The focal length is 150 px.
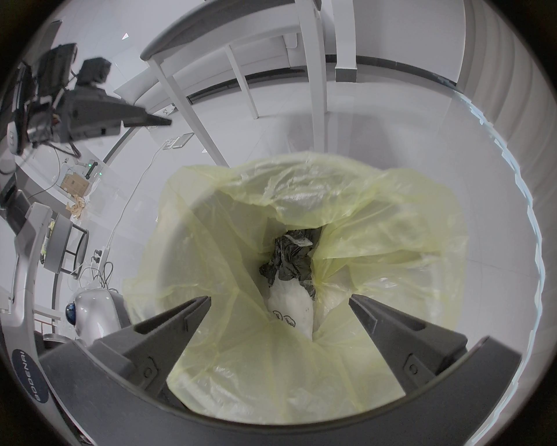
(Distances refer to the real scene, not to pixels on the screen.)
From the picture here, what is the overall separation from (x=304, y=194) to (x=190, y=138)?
0.971m

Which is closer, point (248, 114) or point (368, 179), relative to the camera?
point (368, 179)

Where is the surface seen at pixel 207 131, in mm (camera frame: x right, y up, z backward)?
(-404, 521, -732)

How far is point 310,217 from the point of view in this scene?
0.141 metres

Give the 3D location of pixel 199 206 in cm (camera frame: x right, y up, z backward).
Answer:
(-7.6, 1.6, -13.4)

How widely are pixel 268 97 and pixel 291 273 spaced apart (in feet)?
3.331

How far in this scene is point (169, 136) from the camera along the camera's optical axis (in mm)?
906

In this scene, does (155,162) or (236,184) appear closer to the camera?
(236,184)

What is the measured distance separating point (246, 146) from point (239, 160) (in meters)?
0.081

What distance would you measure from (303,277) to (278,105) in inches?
33.06

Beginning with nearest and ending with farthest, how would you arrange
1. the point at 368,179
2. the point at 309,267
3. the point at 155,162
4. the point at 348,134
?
the point at 368,179 < the point at 309,267 < the point at 348,134 < the point at 155,162

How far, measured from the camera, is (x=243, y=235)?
0.591 ft

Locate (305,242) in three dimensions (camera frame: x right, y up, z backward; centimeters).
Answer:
(3.9, -2.7, -21.3)

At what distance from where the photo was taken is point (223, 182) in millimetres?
138

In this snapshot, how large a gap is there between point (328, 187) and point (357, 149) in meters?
0.423

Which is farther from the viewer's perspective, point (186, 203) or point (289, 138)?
point (289, 138)

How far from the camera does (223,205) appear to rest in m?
0.148

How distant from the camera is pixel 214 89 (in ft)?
3.795

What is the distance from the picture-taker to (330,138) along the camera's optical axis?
18.77 inches

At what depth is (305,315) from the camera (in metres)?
0.218

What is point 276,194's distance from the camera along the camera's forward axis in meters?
0.138

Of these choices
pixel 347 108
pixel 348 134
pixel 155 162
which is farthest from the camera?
pixel 155 162

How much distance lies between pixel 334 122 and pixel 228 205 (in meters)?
0.595
